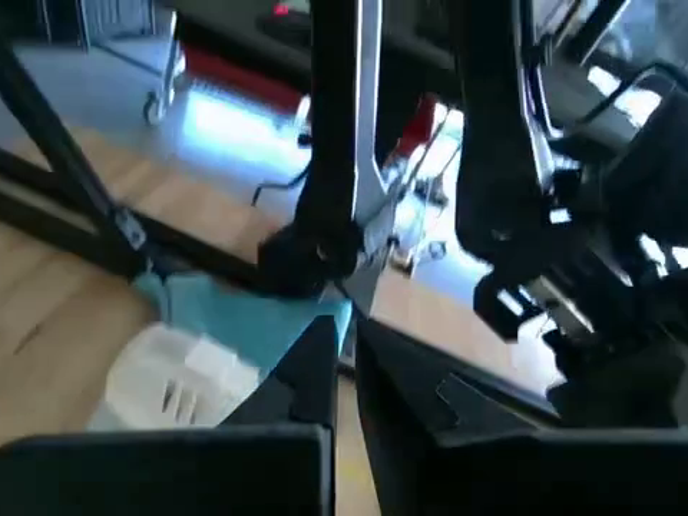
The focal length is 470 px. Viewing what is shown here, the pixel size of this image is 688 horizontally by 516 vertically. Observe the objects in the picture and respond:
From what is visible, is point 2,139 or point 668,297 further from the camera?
point 2,139

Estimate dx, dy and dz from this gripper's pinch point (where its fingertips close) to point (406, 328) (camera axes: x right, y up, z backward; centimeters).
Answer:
(6.3, -5.8, -39.5)

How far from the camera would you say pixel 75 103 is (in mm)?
1773

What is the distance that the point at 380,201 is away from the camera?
1.208 feet

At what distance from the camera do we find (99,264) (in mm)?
413

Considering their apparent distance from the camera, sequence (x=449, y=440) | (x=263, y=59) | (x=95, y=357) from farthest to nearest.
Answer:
1. (x=263, y=59)
2. (x=95, y=357)
3. (x=449, y=440)

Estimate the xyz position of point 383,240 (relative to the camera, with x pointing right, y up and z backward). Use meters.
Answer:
(0.032, 0.015, -0.388)

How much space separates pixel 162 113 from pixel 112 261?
5.804 feet

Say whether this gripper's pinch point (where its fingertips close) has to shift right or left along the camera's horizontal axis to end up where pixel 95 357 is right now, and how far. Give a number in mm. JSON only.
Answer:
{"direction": "left", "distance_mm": 200}

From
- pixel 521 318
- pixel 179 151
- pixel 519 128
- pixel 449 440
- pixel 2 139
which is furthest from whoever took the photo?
pixel 179 151

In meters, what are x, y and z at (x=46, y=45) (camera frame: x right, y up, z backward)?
(-1.384, 0.991, -2.031)

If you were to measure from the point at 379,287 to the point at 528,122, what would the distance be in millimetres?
296

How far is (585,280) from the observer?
204 millimetres

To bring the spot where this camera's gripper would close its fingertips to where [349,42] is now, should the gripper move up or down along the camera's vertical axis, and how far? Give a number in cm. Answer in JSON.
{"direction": "up", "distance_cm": 15.9}

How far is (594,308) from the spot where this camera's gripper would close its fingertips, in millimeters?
143

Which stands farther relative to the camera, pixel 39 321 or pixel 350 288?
pixel 350 288

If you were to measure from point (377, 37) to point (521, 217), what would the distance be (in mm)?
156

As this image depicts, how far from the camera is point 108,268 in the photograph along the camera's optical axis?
412mm

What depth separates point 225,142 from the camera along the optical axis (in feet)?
6.54

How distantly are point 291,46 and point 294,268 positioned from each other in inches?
17.53

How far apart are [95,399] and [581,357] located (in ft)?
1.04

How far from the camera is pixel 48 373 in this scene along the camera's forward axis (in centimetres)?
32.8

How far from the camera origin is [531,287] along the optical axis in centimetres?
21.2

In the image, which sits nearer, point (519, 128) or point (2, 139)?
point (519, 128)

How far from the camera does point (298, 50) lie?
679 millimetres

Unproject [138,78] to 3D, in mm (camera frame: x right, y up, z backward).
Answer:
(-982, 858, -2123)

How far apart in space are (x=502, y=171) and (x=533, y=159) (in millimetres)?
18
